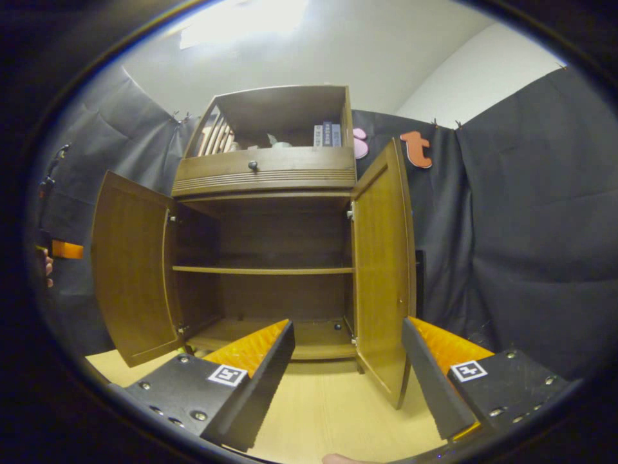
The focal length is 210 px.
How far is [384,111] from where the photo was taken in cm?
215.2

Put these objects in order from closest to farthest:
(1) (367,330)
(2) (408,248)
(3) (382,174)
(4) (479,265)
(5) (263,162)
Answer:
(2) (408,248)
(3) (382,174)
(1) (367,330)
(5) (263,162)
(4) (479,265)

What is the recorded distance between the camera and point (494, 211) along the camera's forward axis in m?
0.694

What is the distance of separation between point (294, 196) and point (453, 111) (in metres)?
1.598

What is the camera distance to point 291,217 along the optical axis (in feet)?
2.668

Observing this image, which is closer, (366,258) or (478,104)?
(366,258)

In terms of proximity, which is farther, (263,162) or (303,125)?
(303,125)

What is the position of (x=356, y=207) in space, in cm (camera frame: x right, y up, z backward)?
(11.6, 7.0, -49.5)

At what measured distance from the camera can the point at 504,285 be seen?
0.583 m

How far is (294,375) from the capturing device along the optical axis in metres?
0.444

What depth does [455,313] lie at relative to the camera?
798 mm

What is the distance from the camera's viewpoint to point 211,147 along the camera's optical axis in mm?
752

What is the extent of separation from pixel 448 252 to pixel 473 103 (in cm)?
127.8

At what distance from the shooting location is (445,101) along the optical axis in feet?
3.743

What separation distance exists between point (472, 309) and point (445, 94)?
195.5 centimetres

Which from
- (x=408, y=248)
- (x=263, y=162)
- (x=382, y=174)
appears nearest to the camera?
(x=408, y=248)

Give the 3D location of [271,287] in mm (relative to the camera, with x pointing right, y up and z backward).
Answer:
(-159, -250, -803)

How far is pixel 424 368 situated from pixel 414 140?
4.143ft

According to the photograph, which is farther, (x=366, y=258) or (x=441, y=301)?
(x=441, y=301)

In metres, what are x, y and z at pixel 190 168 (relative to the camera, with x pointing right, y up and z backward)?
(-0.383, 0.223, -0.548)

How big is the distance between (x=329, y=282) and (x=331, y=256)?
0.123 metres

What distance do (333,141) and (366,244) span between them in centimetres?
59.2

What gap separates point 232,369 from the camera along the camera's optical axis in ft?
0.239
